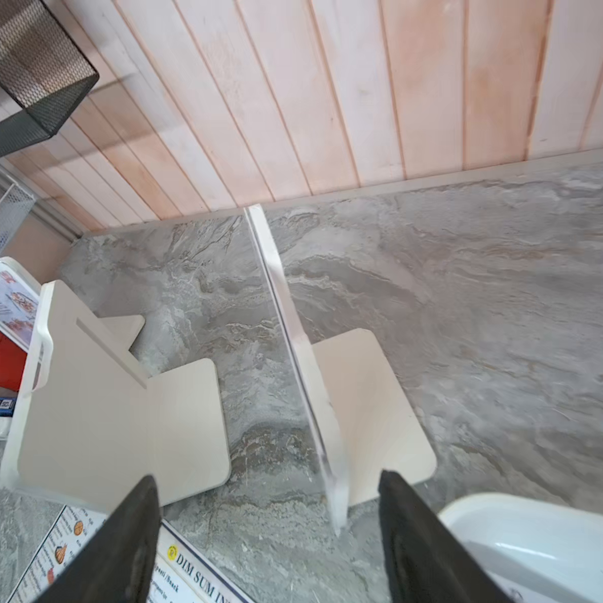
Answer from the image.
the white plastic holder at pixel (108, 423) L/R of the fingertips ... Left
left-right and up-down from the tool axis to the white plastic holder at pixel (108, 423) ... Left: 16.6 cm, then down: 15.9 cm
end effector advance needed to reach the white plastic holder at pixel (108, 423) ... 18.2 cm
